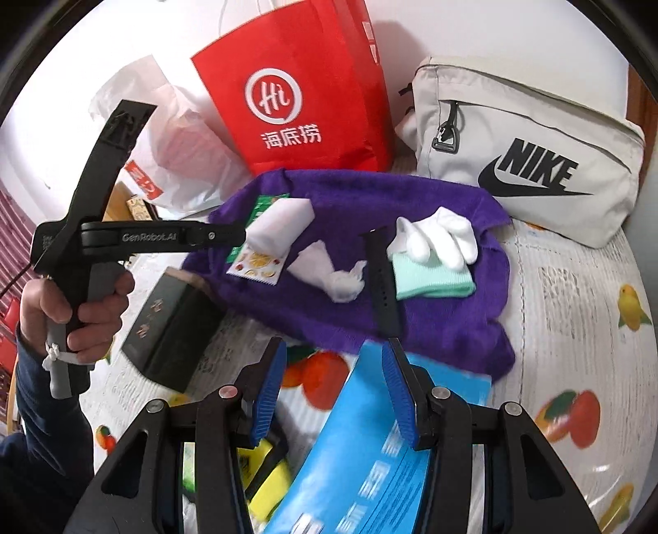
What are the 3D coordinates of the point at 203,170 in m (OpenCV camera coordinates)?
(-0.219, -0.183, 0.355)

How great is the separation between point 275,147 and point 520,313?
0.37m

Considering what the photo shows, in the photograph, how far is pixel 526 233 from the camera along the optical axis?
23.1cm

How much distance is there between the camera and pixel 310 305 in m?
0.25

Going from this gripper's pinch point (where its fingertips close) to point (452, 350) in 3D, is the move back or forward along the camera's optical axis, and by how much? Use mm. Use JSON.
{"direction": "forward", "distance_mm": 35}

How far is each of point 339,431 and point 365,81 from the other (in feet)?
1.11

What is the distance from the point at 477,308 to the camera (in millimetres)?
171

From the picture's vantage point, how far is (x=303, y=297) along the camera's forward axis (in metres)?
0.25

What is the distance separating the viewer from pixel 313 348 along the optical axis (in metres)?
0.22

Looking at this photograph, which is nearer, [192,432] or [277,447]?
[192,432]

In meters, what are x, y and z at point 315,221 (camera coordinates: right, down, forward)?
(-0.024, -0.075, 0.318)

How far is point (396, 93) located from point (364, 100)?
0.404ft

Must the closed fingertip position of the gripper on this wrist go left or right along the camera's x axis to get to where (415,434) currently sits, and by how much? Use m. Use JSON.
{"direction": "right", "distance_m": 0.023}

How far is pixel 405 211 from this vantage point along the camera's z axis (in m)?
0.29

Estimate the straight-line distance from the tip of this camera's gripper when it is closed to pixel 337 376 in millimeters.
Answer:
88

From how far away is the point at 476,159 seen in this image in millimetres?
222

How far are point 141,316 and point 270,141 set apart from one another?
291mm

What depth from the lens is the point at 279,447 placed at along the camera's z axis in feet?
0.50

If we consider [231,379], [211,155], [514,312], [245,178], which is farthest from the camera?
[245,178]

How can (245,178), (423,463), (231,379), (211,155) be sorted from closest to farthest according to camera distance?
(423,463)
(231,379)
(211,155)
(245,178)

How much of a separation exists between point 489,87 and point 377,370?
0.973ft

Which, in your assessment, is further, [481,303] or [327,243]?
[327,243]

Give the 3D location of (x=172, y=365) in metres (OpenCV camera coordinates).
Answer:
(-0.163, 0.087, 0.207)

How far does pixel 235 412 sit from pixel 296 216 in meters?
0.25

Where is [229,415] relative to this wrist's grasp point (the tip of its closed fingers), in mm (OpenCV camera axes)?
(-34, 7, -62)

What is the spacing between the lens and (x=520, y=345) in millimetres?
170

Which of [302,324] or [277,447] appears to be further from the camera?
[302,324]
